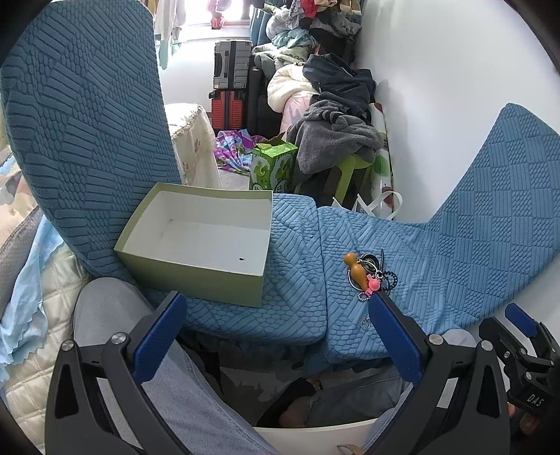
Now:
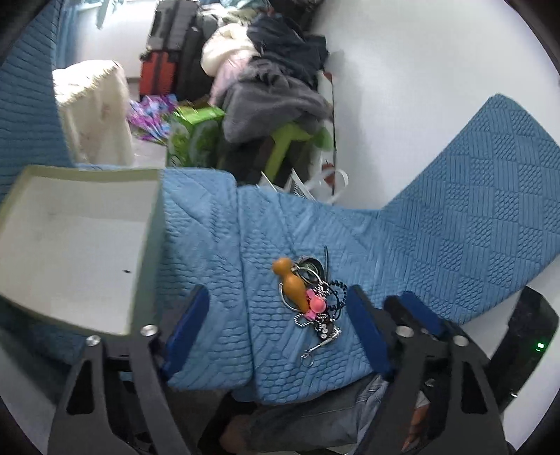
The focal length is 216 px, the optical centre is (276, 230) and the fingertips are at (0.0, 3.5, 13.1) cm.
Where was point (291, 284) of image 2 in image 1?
[356, 271]
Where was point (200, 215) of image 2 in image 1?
[292, 225]
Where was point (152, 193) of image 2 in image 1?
[268, 208]
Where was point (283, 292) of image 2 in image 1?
[350, 277]
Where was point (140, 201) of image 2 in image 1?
[254, 213]
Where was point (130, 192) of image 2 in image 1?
[248, 207]
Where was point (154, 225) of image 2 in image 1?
[269, 229]
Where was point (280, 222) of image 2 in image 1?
[349, 231]
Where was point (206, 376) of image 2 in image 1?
[294, 328]
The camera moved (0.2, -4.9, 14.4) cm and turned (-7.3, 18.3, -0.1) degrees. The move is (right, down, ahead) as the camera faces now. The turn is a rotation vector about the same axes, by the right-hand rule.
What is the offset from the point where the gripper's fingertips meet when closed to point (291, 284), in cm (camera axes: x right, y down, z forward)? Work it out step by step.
Match in image 1: (356, 271)
Lens distortion: small
Corrected for the turn = (356, 271) rotated by (7.3, -18.3, 0.1) degrees = (283, 241)
Shift in y = 241 - 284 = -43 px
Pixels from centre = 241 - 230 = 11 px
Depth = (focal length · move down - pixels from centre · move ahead) / shift = (216 · (-4.9) - 11 · 14.4) / (-43) = (-1058.4 - 158.4) / (-43) = -1216.8 / (-43) = 28.3 cm
Right of the camera ≈ 2.0 cm
Down from the camera ≈ 7.3 cm
Offset = (right, down, depth) - fingertips = (2.0, 7.3, 28.3) - (0.0, 3.5, 13.1) = (2.0, 3.8, 15.2) cm
Between the fingers? no
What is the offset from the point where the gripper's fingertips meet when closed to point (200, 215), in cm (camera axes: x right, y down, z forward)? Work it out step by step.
Match in image 1: (292, 225)
Lens distortion: too large to triangulate
Depth by eye ≈ 31.8 cm
Right of the camera ≈ -11.8 cm
Down from the camera ≈ -2.4 cm
Offset = (right, down, depth) - fingertips = (-11.8, -2.4, 31.8) - (0.0, 3.5, 13.1) = (-11.8, -5.9, 18.7) cm
Between the fingers? no
